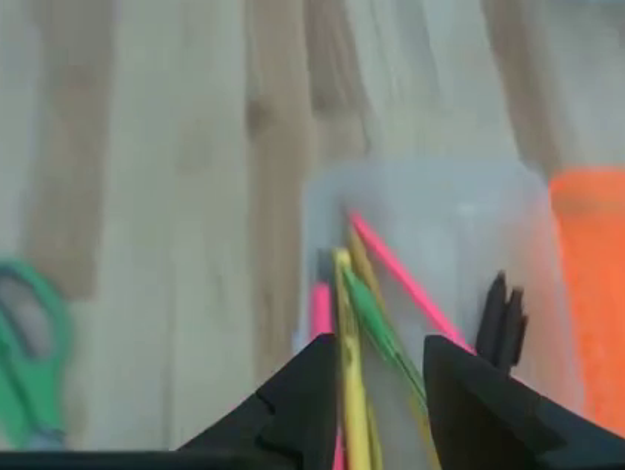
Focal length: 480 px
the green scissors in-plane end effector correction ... left 18 cm; down 8 cm
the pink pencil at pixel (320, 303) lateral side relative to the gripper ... left
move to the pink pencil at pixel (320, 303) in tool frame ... left 2 cm; down 5 cm; forward 13 cm
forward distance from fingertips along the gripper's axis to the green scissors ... 11 cm
